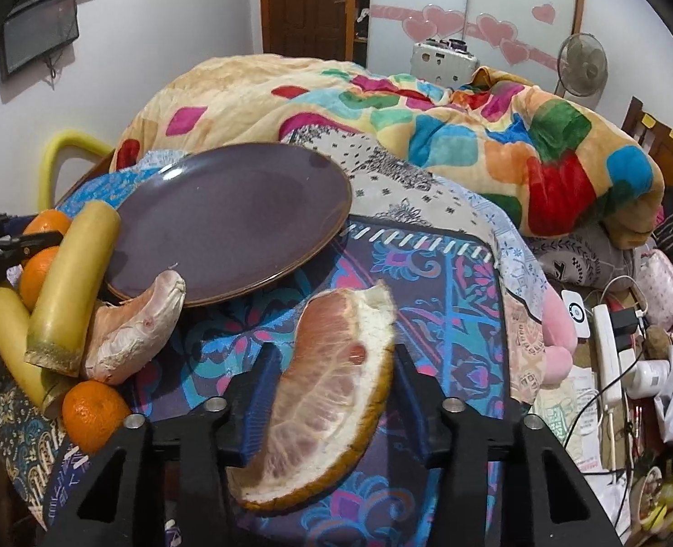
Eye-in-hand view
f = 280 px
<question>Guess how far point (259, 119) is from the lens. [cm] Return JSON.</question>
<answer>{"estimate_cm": 44.1}</answer>
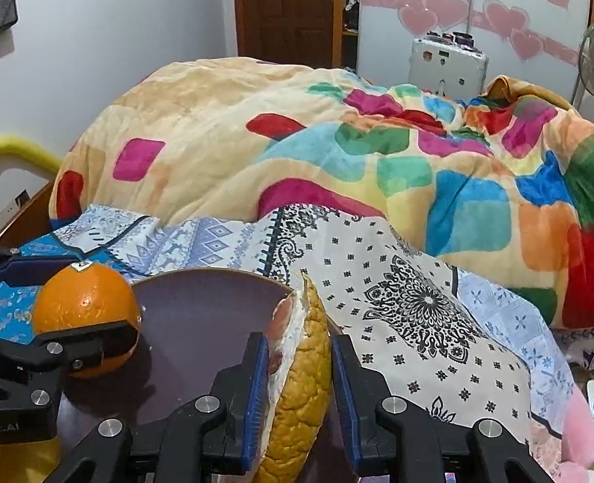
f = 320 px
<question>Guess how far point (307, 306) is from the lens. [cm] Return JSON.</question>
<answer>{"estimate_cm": 11.4}</answer>
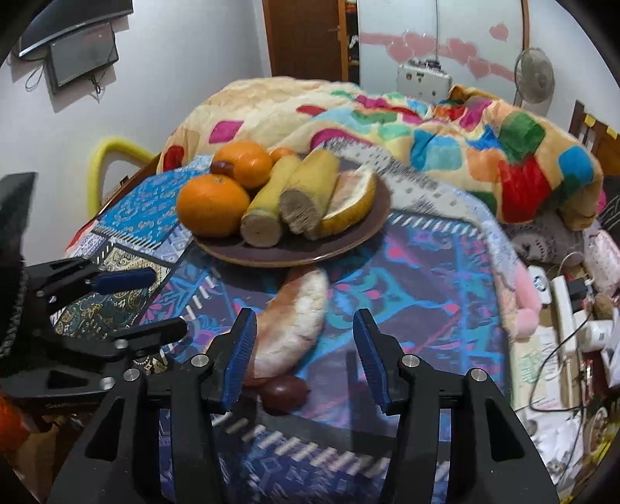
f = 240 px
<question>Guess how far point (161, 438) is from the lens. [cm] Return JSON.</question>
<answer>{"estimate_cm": 9.6}</answer>
